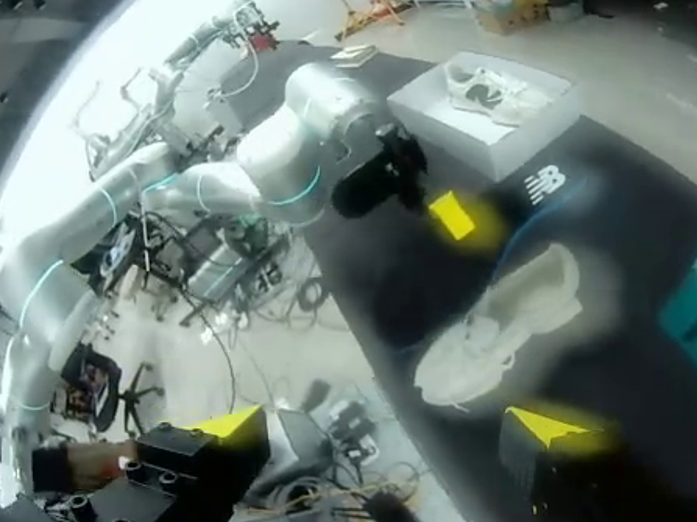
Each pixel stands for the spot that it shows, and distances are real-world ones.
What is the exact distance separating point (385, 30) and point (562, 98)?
169.40 inches

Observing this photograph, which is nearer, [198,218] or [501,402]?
[501,402]

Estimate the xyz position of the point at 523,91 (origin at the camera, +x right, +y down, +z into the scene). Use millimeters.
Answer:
(368, -390, 585)

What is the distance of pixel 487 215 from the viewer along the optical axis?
1.856ft

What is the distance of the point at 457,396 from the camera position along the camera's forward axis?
39.3 centimetres

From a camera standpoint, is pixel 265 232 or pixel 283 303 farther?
pixel 265 232

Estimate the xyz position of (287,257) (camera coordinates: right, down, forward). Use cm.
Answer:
(-38.0, -2.3, 203.2)

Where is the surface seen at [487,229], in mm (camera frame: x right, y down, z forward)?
(246, -60, 552)

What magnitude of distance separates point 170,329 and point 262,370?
1294 millimetres

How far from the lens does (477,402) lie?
0.415 meters

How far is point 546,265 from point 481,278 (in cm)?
14.2

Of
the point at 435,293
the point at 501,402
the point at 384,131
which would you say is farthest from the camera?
the point at 435,293

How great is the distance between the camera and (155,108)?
1290 mm

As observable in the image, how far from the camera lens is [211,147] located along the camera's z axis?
11.744 ft

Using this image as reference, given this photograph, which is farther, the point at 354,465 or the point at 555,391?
the point at 354,465

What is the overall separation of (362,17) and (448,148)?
15.484ft

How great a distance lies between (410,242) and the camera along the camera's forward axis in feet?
2.051

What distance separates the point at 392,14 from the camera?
3.893 m

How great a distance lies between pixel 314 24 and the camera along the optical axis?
3.751 metres

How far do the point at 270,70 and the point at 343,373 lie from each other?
2104mm

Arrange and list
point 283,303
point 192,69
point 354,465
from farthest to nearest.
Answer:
point 192,69, point 283,303, point 354,465

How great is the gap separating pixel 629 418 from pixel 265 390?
1616 mm

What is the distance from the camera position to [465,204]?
60.3 cm
